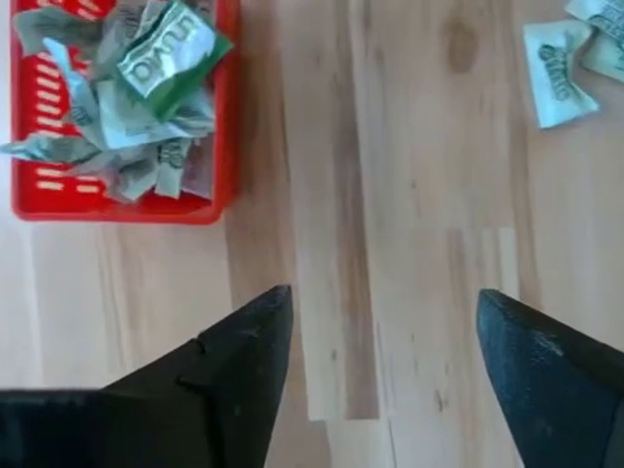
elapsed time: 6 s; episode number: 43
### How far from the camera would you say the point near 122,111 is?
22.4 cm

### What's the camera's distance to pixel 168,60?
21.1 cm

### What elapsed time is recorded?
6 seconds

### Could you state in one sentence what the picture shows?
The picture shows a gripper's dark fingers above a wooden surface on which there are small packets, some of them in a red plastic container.

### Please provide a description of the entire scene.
A red plastic container with slotted sides holds a number of small packets at the upper left of a wooden surface, and a few more packets lie at the upper right. The two dark fingers of a gripper extend into view from the bottom corners. The wood between them is bare.

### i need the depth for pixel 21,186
23.5 cm

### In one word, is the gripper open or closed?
Open

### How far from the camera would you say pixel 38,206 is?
23.8 cm

